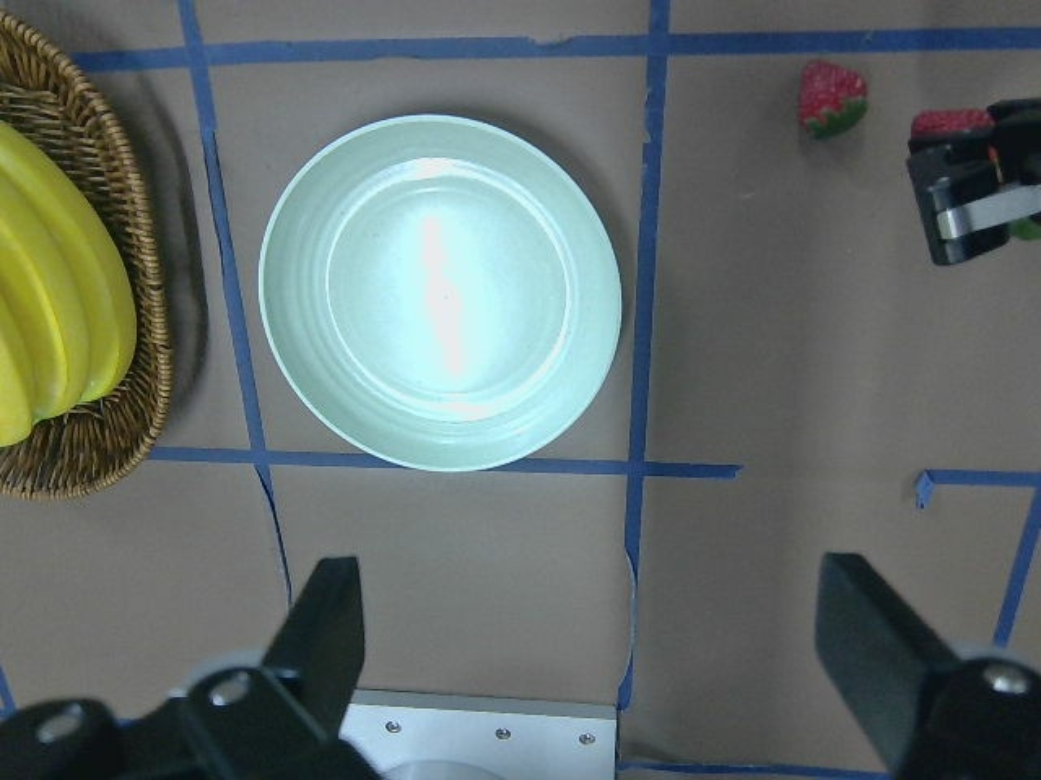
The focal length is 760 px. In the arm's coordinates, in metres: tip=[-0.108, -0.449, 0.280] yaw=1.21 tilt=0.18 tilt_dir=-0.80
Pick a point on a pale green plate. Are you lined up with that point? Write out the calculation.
Pale green plate: pixel (439, 293)
Going straight down, the gripper lands at: (601, 283)
Gap right in the image ~ -0.090 m
Gap up in the image ~ -0.007 m
Image right, in the arm's axes = (cos(yaw), sin(yaw)) = (cos(1.21), sin(1.21)) = (0.353, 0.936)
Image up, in the arm's axes = (-sin(yaw), cos(yaw)) = (-0.936, 0.353)
Move = gap right * image right + gap up * image up = -0.090 * (0.353, 0.936) + (-0.007) * (-0.936, 0.353) = (-0.025, -0.087) m
Target = tip + move = (-0.108, -0.449) + (-0.025, -0.087) = (-0.133, -0.536) m
Length of the move = sqrt((-0.025)**2 + (-0.087)**2) = 0.091 m
Lined up (within 0.02 m)? 0.091 >= 0.02, so no
